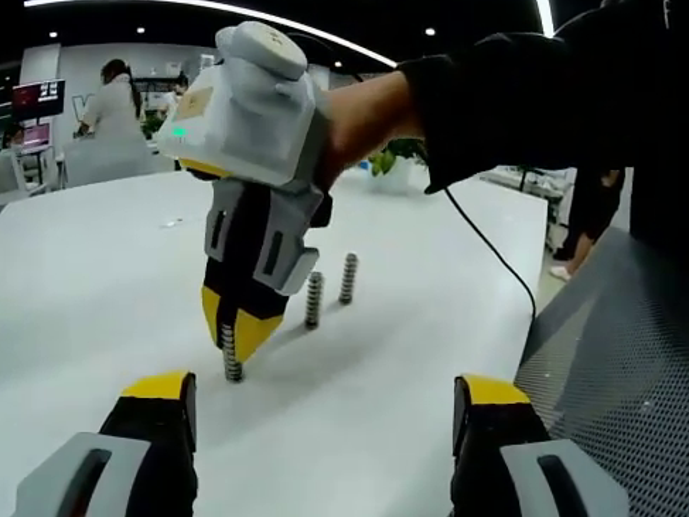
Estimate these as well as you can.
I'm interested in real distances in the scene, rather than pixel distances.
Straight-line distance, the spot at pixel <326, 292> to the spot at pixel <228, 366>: 6.8 inches.
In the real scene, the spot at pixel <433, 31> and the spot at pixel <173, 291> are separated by 205.3 inches, point to point.
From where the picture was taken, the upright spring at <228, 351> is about 7.8 inches away.
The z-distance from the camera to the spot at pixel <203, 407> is 7.2 inches.
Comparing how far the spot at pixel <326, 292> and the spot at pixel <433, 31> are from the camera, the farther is the spot at pixel <433, 31>.
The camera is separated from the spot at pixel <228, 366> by 8.1 inches.
